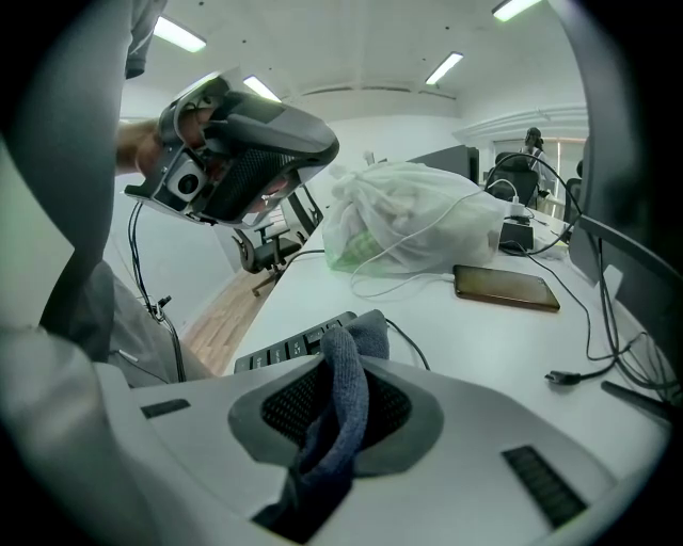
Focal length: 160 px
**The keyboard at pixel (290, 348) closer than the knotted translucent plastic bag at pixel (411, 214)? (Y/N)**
Y

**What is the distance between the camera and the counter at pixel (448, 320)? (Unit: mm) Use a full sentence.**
From the viewpoint of this photo, the counter at pixel (448, 320) is 155 millimeters away.

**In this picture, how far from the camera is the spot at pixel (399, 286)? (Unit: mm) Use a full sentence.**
The spot at pixel (399, 286) has a depth from the camera of 221 millimeters.

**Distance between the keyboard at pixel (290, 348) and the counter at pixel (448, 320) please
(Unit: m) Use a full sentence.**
The distance of the keyboard at pixel (290, 348) from the counter at pixel (448, 320) is about 0.167 meters.

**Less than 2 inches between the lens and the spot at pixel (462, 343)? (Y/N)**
N

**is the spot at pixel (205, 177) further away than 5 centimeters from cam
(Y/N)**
Y

